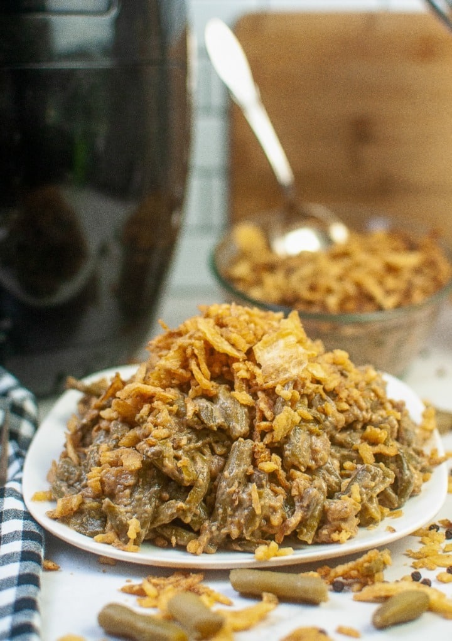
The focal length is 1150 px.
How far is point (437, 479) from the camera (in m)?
0.49
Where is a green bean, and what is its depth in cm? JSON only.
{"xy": [280, 585], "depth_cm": 43.6}
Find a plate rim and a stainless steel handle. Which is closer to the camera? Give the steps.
Plate rim: at (218, 557), depth ≈ 45.1 cm
Stainless steel handle: at (247, 96), depth ≈ 72.9 cm
Compare the depths: 45.1 < 72.9
Answer: plate rim
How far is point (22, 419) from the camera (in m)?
0.55
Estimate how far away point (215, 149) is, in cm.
84.2
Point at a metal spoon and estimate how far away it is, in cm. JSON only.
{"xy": [248, 98], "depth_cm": 72.8}
